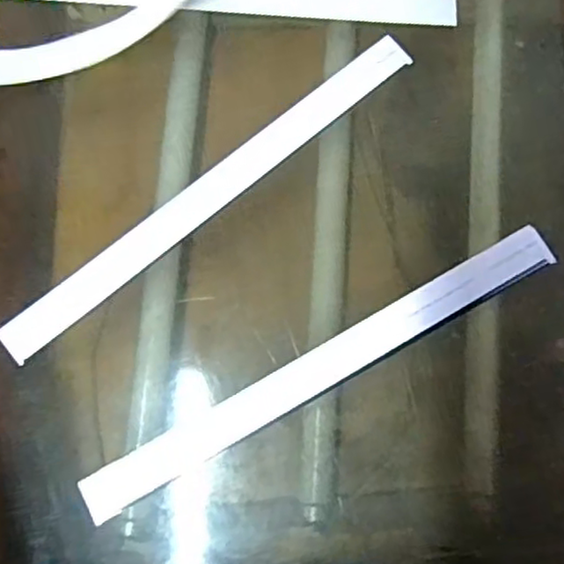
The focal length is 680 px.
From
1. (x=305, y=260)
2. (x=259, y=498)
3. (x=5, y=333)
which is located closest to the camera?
(x=5, y=333)

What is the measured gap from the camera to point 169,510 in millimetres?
511

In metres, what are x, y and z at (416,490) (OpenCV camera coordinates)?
(0.106, 0.162, 0.535)

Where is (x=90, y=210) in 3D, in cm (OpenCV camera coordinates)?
(-16.0, -6.1, 58.2)

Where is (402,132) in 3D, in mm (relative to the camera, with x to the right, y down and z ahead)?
(106, -131, 584)

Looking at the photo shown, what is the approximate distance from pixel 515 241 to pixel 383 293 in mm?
143

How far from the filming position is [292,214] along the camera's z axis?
0.570 m

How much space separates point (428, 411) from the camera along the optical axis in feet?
1.779

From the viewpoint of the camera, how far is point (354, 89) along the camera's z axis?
47.2 cm

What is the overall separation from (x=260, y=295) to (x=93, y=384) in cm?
15.3

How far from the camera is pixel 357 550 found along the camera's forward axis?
0.526 m

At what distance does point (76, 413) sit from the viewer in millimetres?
557

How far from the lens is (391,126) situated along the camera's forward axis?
23.03 inches

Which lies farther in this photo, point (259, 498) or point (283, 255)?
point (283, 255)

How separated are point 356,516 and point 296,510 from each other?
0.054m

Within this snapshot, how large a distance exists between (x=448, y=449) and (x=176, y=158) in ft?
1.046

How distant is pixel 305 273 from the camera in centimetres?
56.6

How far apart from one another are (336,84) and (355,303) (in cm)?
18.1

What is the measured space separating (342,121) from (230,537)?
13.06 inches

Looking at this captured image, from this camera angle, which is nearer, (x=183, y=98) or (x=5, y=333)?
(x=5, y=333)

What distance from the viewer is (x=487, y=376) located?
0.520 m

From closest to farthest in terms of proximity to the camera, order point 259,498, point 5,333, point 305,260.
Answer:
point 5,333, point 259,498, point 305,260
